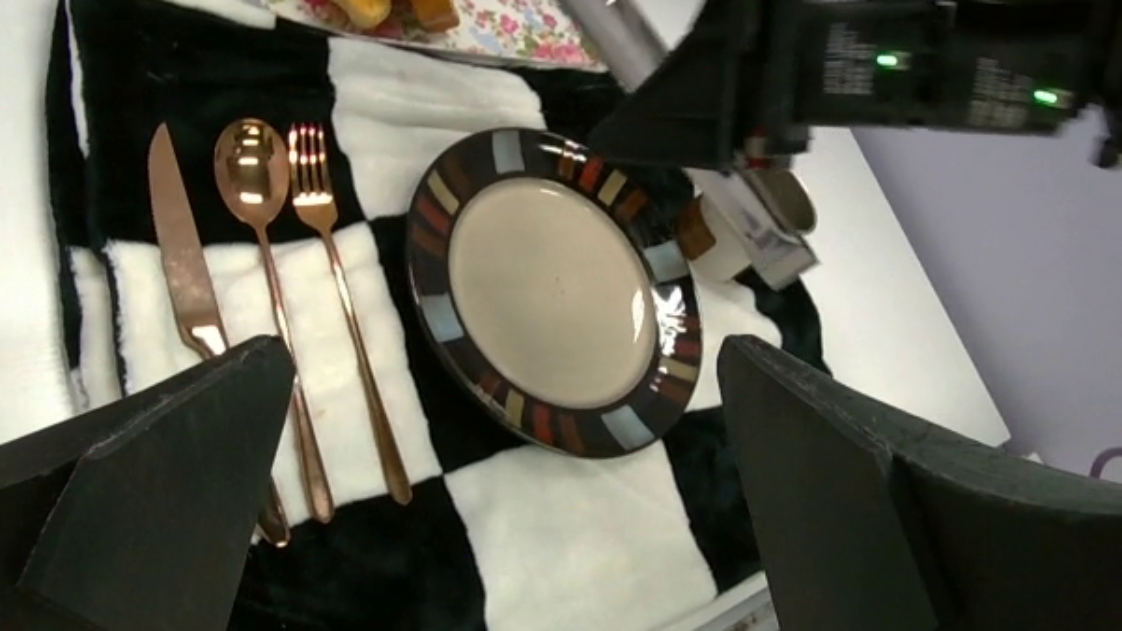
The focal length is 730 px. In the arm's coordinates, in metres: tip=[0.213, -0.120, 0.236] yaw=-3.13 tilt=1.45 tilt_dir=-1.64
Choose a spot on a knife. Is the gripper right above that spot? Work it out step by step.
Knife: at (185, 273)
Going straight down, the gripper lands at: (242, 538)
Error right in the picture ≈ -0.050 m
Error up in the picture ≈ 0.115 m
Picture right, in the arm's axes = (cos(yaw), sin(yaw)) = (cos(-3.13), sin(-3.13)) = (-1.000, -0.012)
Picture up, in the arm's axes = (-sin(yaw), cos(yaw)) = (0.012, -1.000)
Move = error right · picture right + error up · picture up = -0.050 · (-1.000, -0.012) + 0.115 · (0.012, -1.000) = (0.051, -0.114) m
Goal = tip + move = (0.213, -0.120) + (0.051, -0.114) = (0.264, -0.234) m
Distance to move = √(0.051² + (-0.114)²) = 0.125 m
Lined up (within 0.02 m)? 0.125 ≥ 0.02, so no
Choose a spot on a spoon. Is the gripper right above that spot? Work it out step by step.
Spoon: at (249, 152)
Going straight down, the gripper lands at: (242, 538)
Error right in the picture ≈ -0.037 m
Error up in the picture ≈ 0.183 m
Picture right, in the arm's axes = (cos(yaw), sin(yaw)) = (cos(-3.13), sin(-3.13)) = (-1.000, -0.012)
Picture up, in the arm's axes = (-sin(yaw), cos(yaw)) = (0.012, -1.000)
Move = error right · picture right + error up · picture up = -0.037 · (-1.000, -0.012) + 0.183 · (0.012, -1.000) = (0.039, -0.183) m
Goal = tip + move = (0.213, -0.120) + (0.039, -0.183) = (0.252, -0.303) m
Distance to move = √(0.039² + (-0.183)²) = 0.187 m
Lined up (within 0.02 m)? 0.187 ≥ 0.02, so no
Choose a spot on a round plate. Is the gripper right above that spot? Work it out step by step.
Round plate: at (551, 282)
Going straight down, the gripper lands at: (242, 538)
Error right in the picture ≈ 0.160 m
Error up in the picture ≈ 0.173 m
Picture right, in the arm's axes = (cos(yaw), sin(yaw)) = (cos(-3.13), sin(-3.13)) = (-1.000, -0.012)
Picture up, in the arm's axes = (-sin(yaw), cos(yaw)) = (0.012, -1.000)
Move = error right · picture right + error up · picture up = 0.160 · (-1.000, -0.012) + 0.173 · (0.012, -1.000) = (-0.158, -0.175) m
Goal = tip + move = (0.213, -0.120) + (-0.158, -0.175) = (0.055, -0.295) m
Distance to move = √((-0.158)² + (-0.175)²) = 0.236 m
Lined up (within 0.02 m)? 0.236 ≥ 0.02, so no
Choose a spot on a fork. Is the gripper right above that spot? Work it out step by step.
Fork: at (314, 204)
Going straight down, the gripper lands at: (242, 538)
Error right in the picture ≈ 0.005 m
Error up in the picture ≈ 0.177 m
Picture right, in the arm's axes = (cos(yaw), sin(yaw)) = (cos(-3.13), sin(-3.13)) = (-1.000, -0.012)
Picture up, in the arm's axes = (-sin(yaw), cos(yaw)) = (0.012, -1.000)
Move = error right · picture right + error up · picture up = 0.005 · (-1.000, -0.012) + 0.177 · (0.012, -1.000) = (-0.003, -0.177) m
Goal = tip + move = (0.213, -0.120) + (-0.003, -0.177) = (0.210, -0.297) m
Distance to move = √((-0.003)² + (-0.177)²) = 0.177 m
Lined up (within 0.02 m)? 0.177 ≥ 0.02, so no
